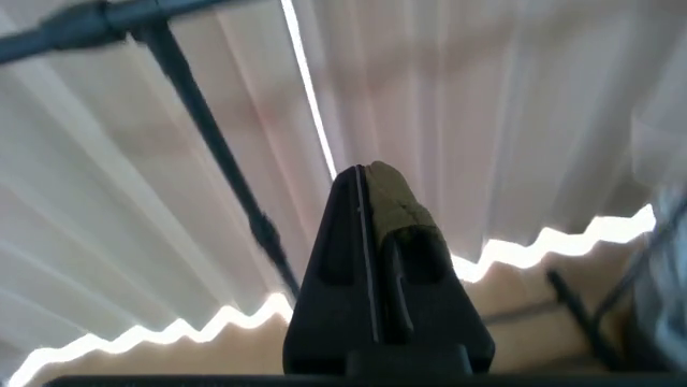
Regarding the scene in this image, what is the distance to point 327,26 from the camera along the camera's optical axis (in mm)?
578

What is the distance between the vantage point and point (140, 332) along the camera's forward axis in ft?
4.062

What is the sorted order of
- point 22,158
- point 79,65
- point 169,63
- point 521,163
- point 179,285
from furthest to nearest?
point 179,285, point 521,163, point 22,158, point 79,65, point 169,63

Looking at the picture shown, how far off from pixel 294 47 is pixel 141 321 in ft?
3.583

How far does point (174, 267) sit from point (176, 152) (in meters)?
0.435

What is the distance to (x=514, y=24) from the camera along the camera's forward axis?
61.5 centimetres

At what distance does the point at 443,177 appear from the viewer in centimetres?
87.7

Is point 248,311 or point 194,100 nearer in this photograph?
point 194,100

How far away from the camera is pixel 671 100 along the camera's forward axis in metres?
0.792

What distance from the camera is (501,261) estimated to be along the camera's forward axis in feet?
3.870

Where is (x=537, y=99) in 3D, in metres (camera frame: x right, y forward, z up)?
(0.428, 0.745, 0.202)

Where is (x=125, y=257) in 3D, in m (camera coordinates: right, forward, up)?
(-0.575, 0.920, -0.173)

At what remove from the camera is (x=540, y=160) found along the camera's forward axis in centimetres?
86.8

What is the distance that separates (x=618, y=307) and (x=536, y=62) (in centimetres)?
78.9

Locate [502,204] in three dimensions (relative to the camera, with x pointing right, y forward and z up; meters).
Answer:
(0.466, 0.986, -0.034)

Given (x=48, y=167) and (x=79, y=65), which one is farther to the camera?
(x=48, y=167)

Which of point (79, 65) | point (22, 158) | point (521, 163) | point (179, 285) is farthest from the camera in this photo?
point (179, 285)

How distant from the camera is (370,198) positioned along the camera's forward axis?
12.3 centimetres

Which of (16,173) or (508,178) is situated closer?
(16,173)

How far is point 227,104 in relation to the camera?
663 millimetres

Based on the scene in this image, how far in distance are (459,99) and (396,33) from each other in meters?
0.211

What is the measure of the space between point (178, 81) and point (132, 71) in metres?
0.372

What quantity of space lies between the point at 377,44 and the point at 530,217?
0.734m
